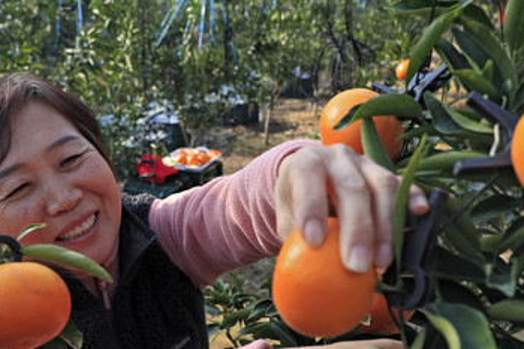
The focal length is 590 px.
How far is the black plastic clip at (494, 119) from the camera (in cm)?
44.9
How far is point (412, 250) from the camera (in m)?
0.449
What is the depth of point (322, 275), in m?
0.482
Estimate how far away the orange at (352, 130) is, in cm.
70.3
